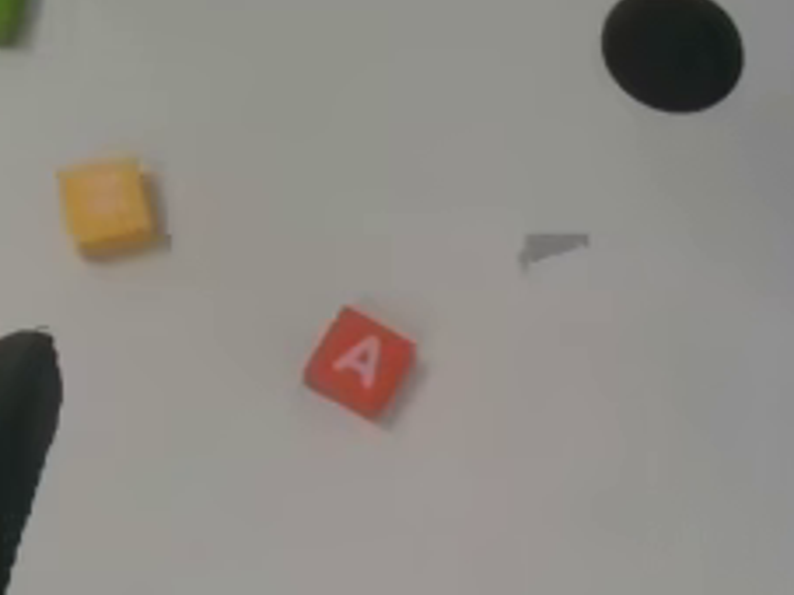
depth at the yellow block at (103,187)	0.41 metres
